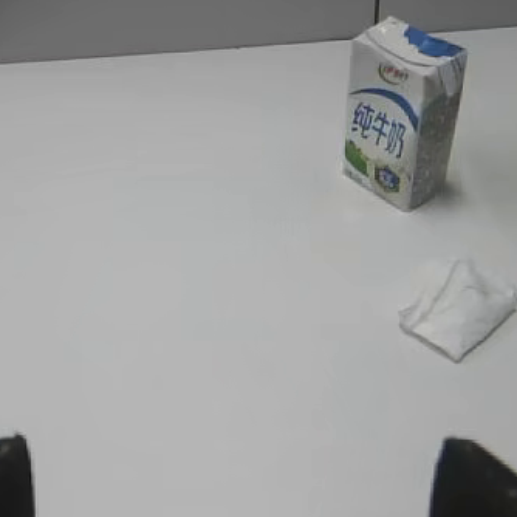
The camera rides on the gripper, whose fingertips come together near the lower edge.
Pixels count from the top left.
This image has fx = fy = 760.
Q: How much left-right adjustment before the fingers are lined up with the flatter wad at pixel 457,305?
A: Right: 13.1 cm.
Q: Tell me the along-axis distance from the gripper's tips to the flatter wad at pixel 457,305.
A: 29.9 cm.
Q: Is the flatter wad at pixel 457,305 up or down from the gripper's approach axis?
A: Down.
